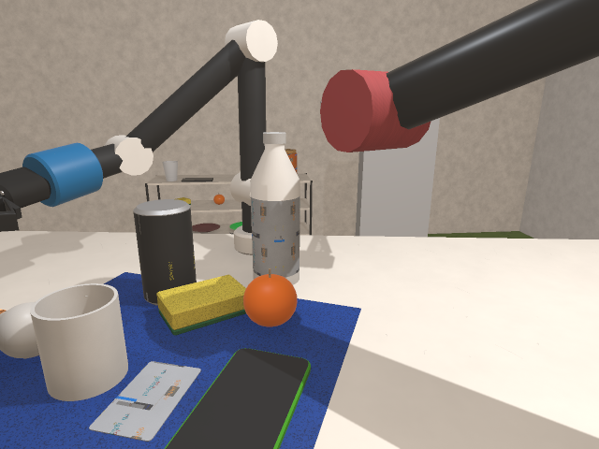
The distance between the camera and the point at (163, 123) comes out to 58.1cm.
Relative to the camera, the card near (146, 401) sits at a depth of 33.2cm.
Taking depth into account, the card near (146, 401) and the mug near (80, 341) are 7.3cm apart.
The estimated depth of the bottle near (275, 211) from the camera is 50.8cm.
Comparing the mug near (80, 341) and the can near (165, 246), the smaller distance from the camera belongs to the mug.
